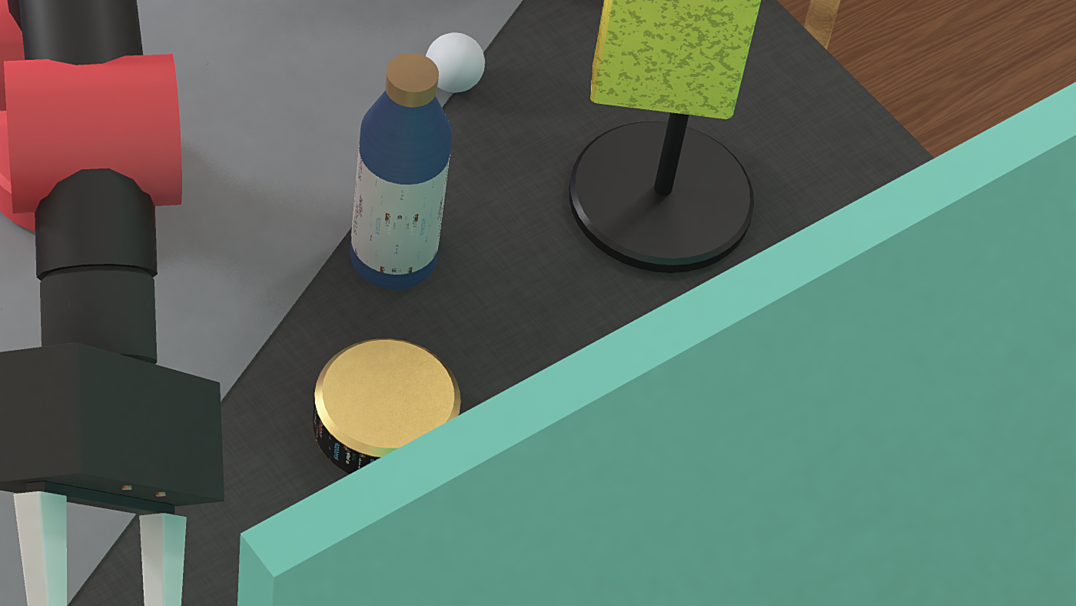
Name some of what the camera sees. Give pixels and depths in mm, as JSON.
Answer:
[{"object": "can", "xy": [380, 400], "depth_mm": 1624}]

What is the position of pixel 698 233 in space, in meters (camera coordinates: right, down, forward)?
(0.100, -0.043, 1.753)

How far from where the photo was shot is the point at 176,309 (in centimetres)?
169.0

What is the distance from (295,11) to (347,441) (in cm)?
36.6

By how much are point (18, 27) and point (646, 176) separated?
0.411 m

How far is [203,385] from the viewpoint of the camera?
137.4 centimetres

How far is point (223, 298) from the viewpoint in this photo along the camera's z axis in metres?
1.699

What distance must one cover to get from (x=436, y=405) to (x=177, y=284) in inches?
7.49

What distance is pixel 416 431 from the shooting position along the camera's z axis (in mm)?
1614

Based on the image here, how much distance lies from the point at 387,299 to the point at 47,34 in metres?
0.413

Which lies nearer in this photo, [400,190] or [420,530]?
[420,530]

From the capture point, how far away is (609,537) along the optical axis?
1.066m

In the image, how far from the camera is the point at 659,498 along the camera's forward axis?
3.507 ft

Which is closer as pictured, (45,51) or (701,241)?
(45,51)

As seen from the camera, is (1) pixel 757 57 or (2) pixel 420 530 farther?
(1) pixel 757 57

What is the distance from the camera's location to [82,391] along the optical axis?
1257 millimetres

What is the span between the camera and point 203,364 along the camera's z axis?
1.667 m

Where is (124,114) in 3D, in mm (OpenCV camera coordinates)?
(-195, -89, 1323)
